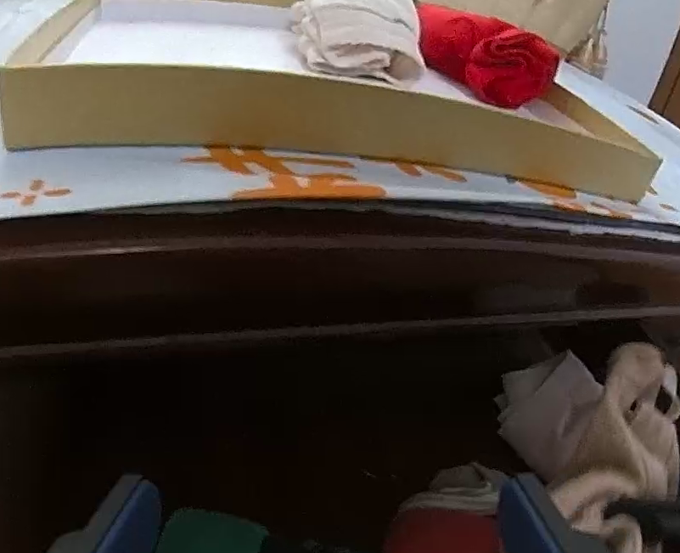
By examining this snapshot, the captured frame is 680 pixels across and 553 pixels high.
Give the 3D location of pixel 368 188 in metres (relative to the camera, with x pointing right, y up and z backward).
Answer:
(0.008, 0.025, -0.144)

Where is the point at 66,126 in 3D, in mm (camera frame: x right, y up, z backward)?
(-82, 48, -137)

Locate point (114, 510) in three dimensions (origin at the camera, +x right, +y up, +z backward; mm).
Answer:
(-44, -44, -86)

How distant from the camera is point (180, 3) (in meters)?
0.31

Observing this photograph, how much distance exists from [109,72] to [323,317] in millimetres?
102

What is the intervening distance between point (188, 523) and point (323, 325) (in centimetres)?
8.6

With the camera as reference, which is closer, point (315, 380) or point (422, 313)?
point (422, 313)

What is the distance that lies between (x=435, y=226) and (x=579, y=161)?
0.09m

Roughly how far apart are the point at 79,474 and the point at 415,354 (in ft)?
0.66

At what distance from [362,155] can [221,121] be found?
5.0 centimetres

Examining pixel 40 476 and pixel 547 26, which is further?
pixel 547 26

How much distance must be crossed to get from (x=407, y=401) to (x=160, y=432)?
133 mm

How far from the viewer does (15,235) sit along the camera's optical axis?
10.8 cm

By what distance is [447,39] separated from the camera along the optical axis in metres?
0.30

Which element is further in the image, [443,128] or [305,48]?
[305,48]

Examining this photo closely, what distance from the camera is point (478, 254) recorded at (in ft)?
0.52

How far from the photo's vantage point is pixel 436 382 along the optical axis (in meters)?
0.29

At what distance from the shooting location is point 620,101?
53.1 centimetres

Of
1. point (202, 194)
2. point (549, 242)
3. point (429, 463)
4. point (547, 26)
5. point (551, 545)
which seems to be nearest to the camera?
point (551, 545)

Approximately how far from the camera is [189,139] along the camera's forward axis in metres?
0.15

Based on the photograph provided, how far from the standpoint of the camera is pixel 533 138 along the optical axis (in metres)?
0.19

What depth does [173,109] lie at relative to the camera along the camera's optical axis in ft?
0.48

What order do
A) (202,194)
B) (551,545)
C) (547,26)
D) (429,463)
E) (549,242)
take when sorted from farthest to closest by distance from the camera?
(547,26) > (429,463) > (549,242) > (202,194) > (551,545)
